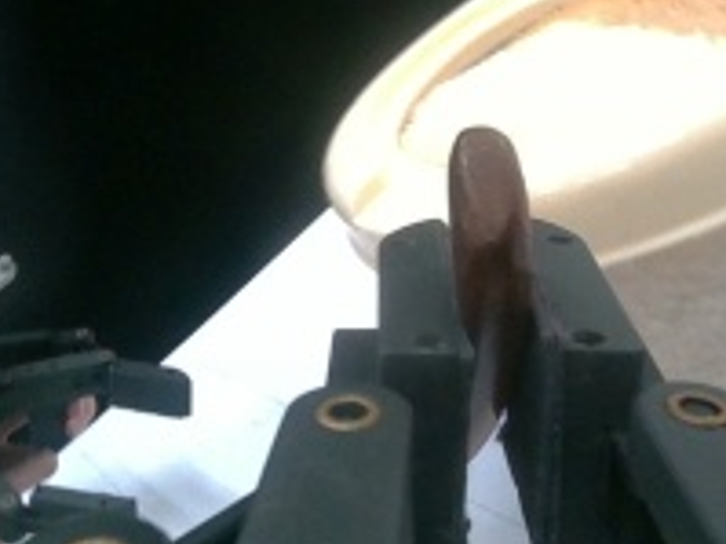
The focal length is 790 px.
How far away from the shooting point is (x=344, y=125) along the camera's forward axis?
27.5cm

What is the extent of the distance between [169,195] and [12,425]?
902 millimetres

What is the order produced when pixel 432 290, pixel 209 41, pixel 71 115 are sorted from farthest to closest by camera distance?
pixel 209 41, pixel 71 115, pixel 432 290

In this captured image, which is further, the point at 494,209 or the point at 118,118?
the point at 118,118

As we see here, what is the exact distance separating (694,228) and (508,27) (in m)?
0.163

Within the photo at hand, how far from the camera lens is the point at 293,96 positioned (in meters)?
1.347

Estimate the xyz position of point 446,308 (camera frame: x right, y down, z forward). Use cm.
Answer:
(0.9, 0.4, 8.8)

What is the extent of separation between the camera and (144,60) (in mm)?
1198

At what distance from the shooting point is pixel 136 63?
1.192 meters

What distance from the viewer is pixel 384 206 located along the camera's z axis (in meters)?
0.212

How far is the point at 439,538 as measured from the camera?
0.083m

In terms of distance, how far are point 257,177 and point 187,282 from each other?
208 mm

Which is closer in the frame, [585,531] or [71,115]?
[585,531]

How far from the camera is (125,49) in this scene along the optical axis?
1180 millimetres

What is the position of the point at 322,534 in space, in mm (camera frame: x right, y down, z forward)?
(-3, 19, 58)

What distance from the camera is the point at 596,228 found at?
0.537 ft

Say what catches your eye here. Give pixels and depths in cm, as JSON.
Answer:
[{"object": "spoon handle", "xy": [490, 242], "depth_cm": 8.9}]

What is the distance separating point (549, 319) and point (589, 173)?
0.285ft
